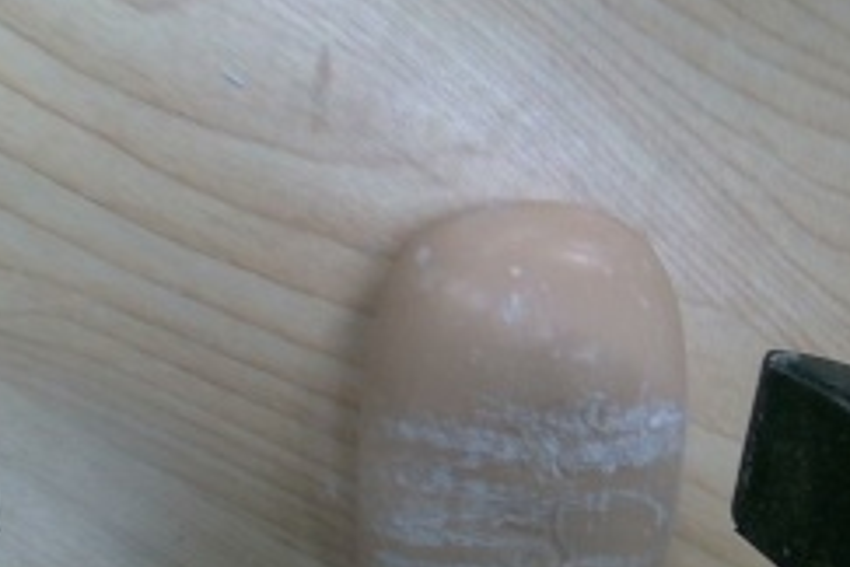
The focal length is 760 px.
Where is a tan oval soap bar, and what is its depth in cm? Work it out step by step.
Position in the image: (519, 456)
Edge pixels: (362, 449), (680, 449)
Size in the image = 680 − 362 = 318 px
Physical size ≈ 5.5 cm
Depth = focal length × physical size ÷ size in the image = 760 × 5.5 ÷ 318 = 13.1 cm
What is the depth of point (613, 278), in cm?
12.4
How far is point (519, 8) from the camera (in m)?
0.135
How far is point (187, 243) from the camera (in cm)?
14.2
